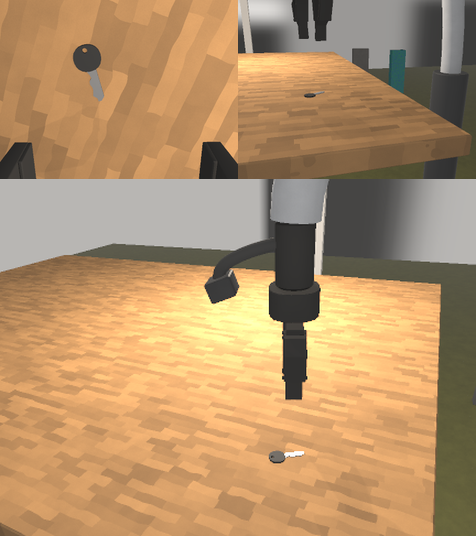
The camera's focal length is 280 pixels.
Query: Quick check: how far is the key seen at <90, 66> from the spot at pixel <186, 135>? Roughly is fine.
Result: Roughly 4 inches in a straight line.
Query: If I drew a straight line from the spot at pixel <18, 66> to the spot at pixel <74, 66>, how long would it be? Roughly is fine.
Result: roughly 2 inches
Query: For this image, determine the depth of the spot at pixel <206, 57>. Roughly is fine.
Result: Somewhere near 9 inches.
Query: Find the depth of the key seen at <90, 66>. Roughly is fine.
Result: Roughly 9 inches from the viewpoint.
Query: how far is the spot at pixel <40, 135> from the spot at pixel <206, 57> in real life
Roughly is fine.
Result: They're about 6 inches apart.
